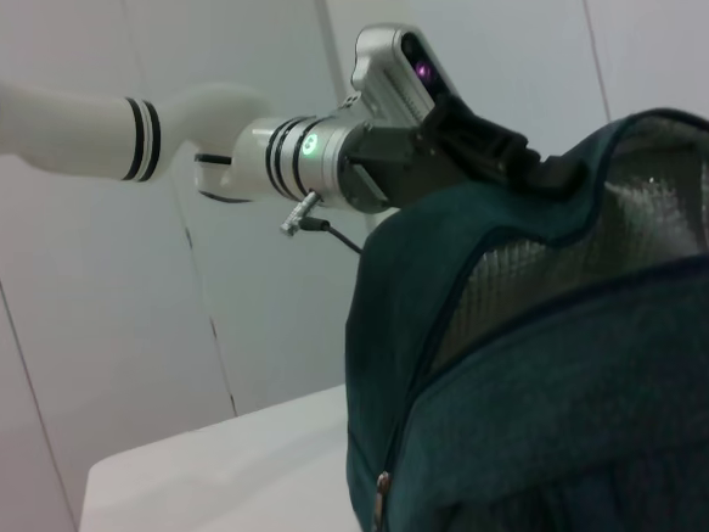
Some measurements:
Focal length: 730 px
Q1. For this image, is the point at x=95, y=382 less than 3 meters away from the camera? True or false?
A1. true

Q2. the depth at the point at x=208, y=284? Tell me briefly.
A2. Roughly 1.45 meters.

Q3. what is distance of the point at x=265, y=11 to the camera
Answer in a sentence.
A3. The camera is 1.31 meters from the point at x=265, y=11.

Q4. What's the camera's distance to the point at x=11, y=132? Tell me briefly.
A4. Looks like 0.46 meters.

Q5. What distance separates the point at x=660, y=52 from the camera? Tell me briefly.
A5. 0.60 meters from the camera.

